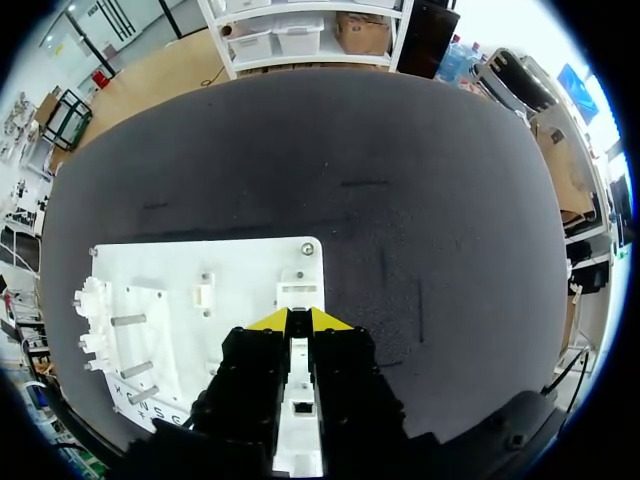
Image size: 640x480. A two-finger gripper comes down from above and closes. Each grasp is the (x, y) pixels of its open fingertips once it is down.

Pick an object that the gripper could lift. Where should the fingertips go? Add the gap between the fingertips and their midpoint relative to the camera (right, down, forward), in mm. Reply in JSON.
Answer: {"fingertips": [[189, 293], [224, 297]], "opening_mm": 34, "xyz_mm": [-82, 50, 152]}

